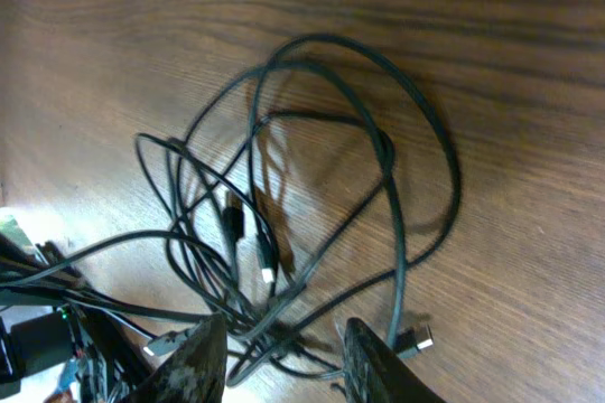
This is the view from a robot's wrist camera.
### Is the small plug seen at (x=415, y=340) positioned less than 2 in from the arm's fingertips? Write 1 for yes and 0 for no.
0

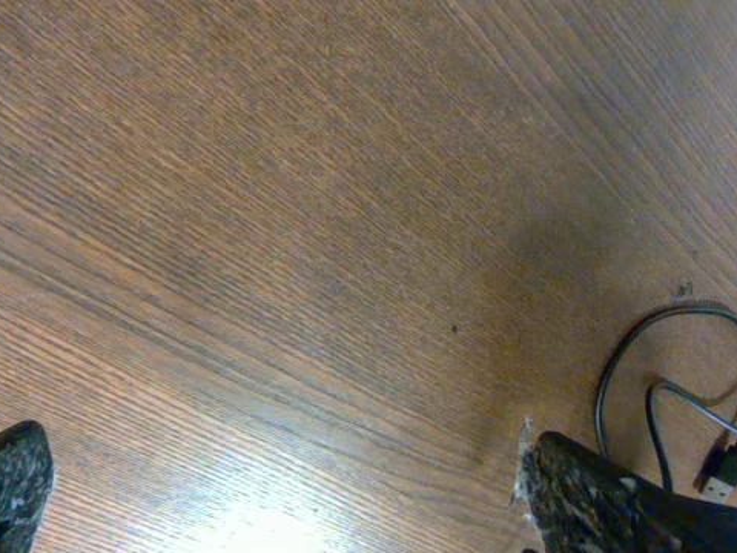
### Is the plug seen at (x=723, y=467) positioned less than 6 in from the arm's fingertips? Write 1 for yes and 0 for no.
0

